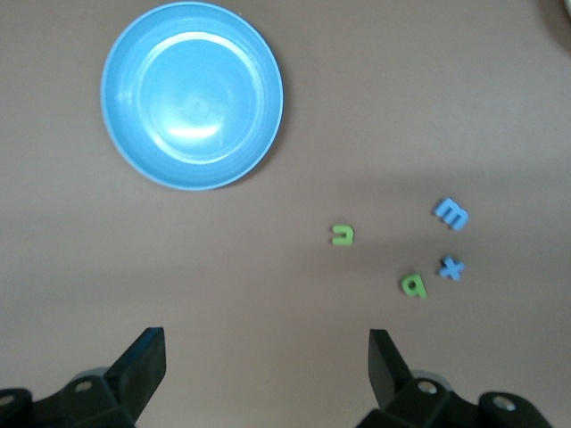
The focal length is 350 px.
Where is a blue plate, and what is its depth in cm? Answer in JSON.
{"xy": [192, 94], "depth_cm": 39.5}
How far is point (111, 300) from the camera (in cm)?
43.6
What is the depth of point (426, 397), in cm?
9.9
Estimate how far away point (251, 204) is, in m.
0.418
